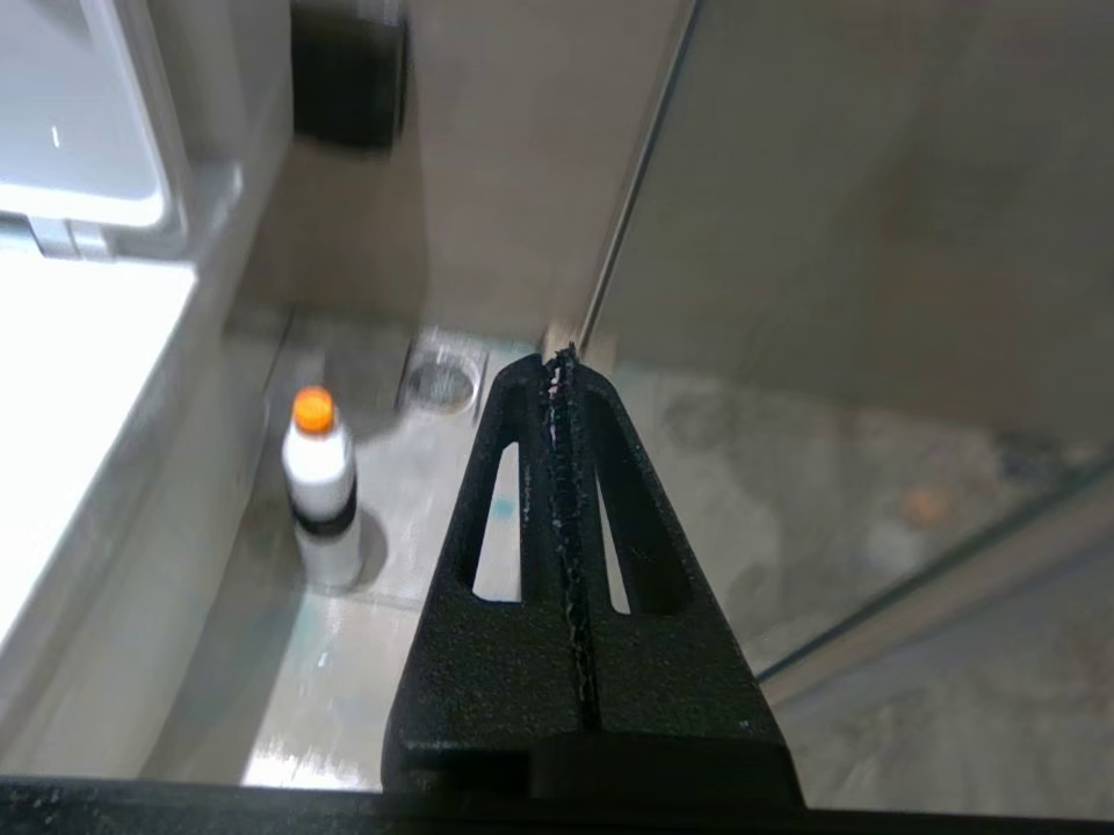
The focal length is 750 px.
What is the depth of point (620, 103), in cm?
67.5
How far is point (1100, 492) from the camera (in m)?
0.15
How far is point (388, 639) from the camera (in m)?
0.75
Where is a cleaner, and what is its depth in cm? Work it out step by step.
Pixel: (316, 444)
Edges: (289, 492), (355, 485)
Size in the image = √((355 − 289)² + (492 − 485)²) = 66 px
Real size ≈ 5.4 cm
Depth = focal length × real size / size in the image = 750 × 5.4 / 66 = 61.4 cm
